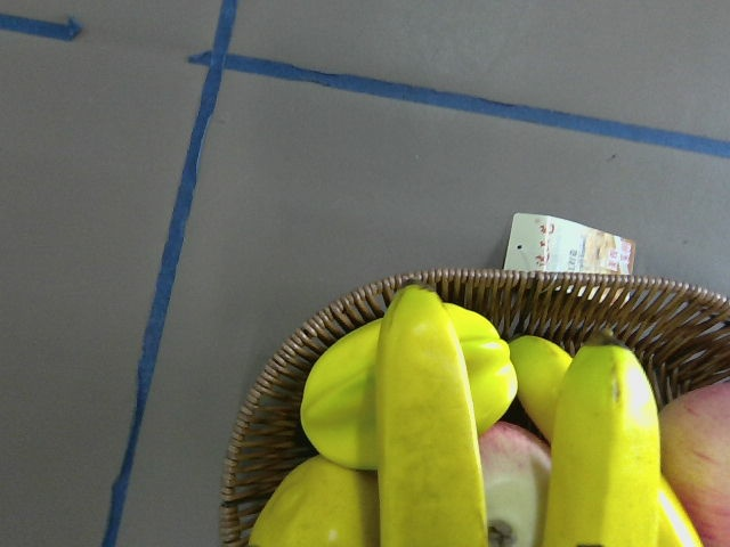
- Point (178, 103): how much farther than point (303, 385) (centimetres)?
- 4.7 cm.
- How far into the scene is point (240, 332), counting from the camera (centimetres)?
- Maybe 30.5 cm.
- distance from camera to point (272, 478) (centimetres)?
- Estimated at 27.2 cm.
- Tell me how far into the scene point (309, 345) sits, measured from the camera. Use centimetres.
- Depth: 26.3 cm.
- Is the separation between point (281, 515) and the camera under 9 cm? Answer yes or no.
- no
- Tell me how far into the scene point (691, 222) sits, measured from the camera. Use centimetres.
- Maybe 30.7 cm.
